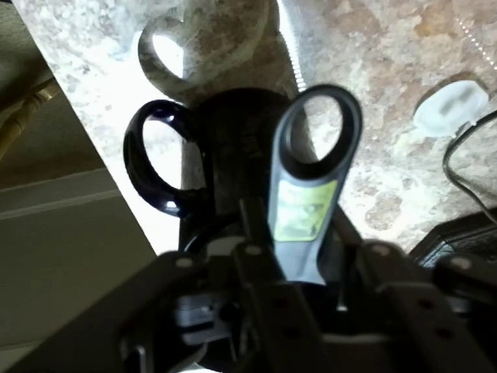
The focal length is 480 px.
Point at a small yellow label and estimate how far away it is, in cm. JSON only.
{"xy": [302, 200], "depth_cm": 14.1}
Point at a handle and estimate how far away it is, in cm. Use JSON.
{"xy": [178, 202], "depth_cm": 22.3}
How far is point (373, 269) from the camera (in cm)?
11.7
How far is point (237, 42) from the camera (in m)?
0.257
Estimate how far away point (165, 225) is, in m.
0.365
